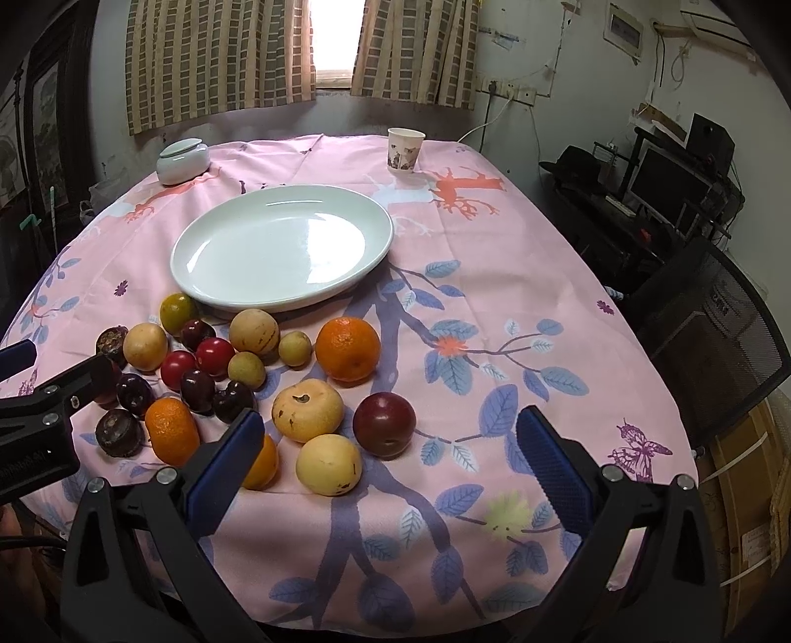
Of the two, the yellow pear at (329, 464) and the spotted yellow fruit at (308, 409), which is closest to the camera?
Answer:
yellow pear
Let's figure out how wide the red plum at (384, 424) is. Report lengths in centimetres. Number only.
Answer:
3.6
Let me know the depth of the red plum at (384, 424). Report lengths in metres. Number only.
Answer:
0.167
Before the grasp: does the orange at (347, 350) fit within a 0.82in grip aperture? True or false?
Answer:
false
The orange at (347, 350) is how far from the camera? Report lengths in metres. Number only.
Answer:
0.200
